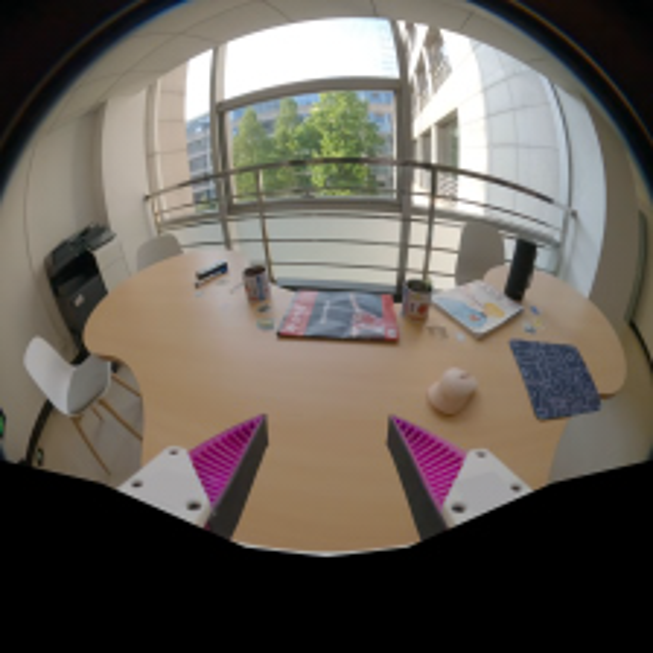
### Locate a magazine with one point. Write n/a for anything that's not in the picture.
(339, 313)

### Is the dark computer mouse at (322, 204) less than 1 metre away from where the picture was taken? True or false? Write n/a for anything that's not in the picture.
n/a

